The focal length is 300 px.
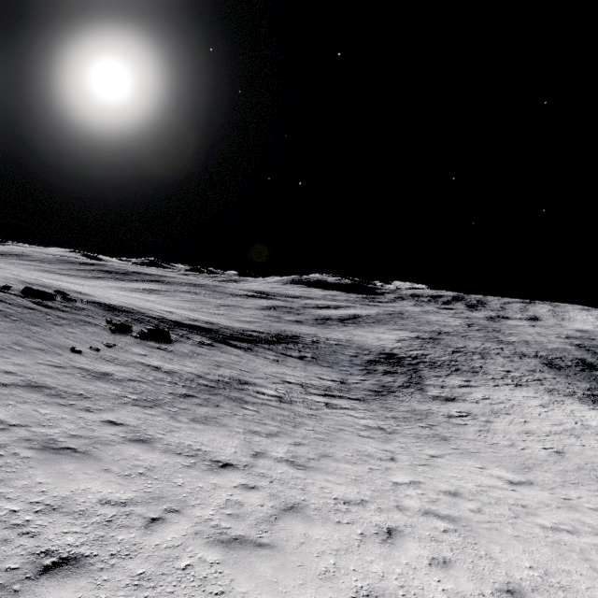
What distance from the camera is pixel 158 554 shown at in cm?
429

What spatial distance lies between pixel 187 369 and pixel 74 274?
265 feet

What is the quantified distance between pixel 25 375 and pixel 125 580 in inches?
345

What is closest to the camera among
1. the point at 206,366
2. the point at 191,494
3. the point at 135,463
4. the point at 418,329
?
the point at 191,494

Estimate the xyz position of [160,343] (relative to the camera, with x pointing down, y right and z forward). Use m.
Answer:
(3.14, -9.82, 21.16)

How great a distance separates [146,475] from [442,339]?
57567mm

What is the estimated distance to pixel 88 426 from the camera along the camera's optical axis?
24.5ft

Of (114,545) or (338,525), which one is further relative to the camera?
(338,525)

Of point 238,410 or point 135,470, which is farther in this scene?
point 238,410

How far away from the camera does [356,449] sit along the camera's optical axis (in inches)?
466

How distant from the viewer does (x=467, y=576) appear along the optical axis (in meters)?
5.49

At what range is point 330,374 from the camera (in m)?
27.3

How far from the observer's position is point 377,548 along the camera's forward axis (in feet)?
18.8

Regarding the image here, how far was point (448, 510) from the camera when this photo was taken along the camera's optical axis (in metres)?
8.15

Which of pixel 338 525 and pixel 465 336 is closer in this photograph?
pixel 338 525

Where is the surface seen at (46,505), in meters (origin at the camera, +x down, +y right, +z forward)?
(3.17, -3.88, 4.59)

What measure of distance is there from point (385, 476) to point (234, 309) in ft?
165

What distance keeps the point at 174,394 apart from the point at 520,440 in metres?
19.4

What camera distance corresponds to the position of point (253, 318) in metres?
50.3

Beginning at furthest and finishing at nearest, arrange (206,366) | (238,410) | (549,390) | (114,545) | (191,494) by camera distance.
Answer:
(549,390) > (206,366) > (238,410) > (191,494) > (114,545)

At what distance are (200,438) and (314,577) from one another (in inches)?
210

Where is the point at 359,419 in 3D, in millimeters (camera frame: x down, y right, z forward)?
(6858, 3442, 17078)

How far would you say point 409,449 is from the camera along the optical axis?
1346 centimetres
